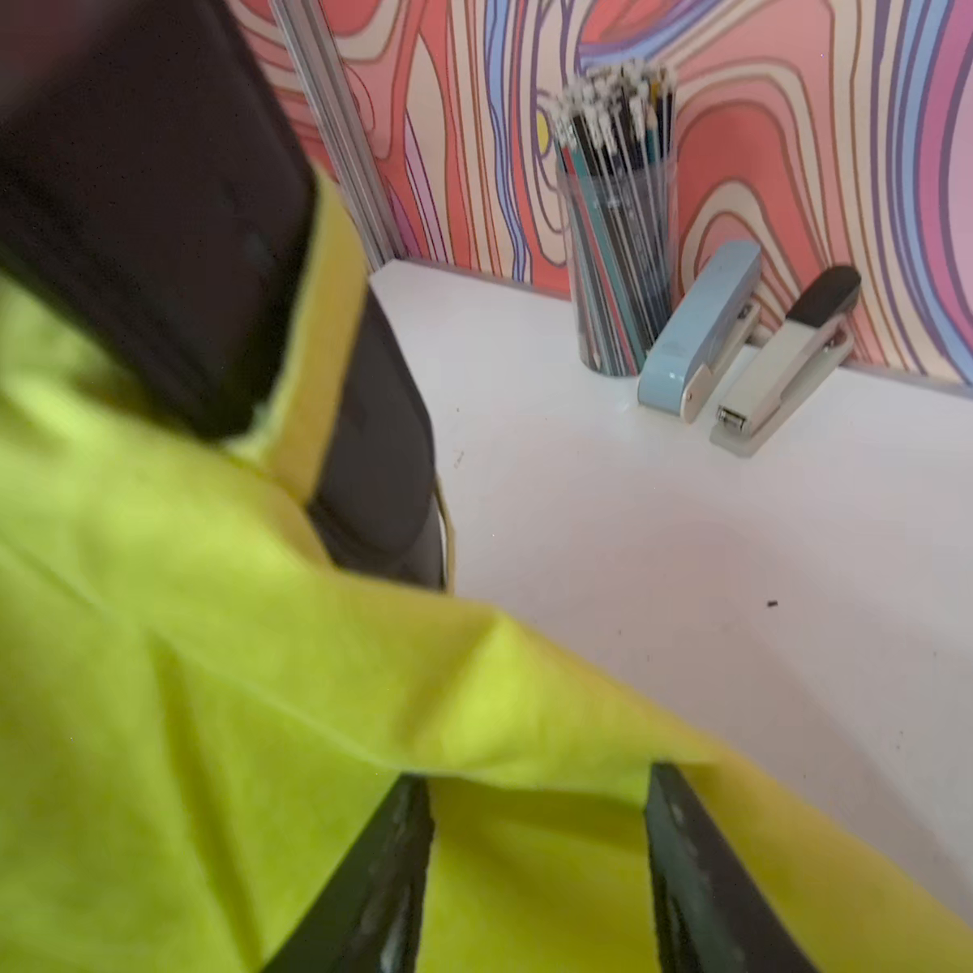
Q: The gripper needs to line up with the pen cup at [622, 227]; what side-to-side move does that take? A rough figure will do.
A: 5 cm right
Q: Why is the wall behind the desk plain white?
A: It isn't; it has a colourful swirly pattern.
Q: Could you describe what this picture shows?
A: A bright yellow cloth fills the foreground beside a dark object, with a white surface behind it holding two staplers and a clear container of pencils or pens in front of a colourful swirly wall.
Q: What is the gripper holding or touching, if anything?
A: It seems to be touching yellow fabric.
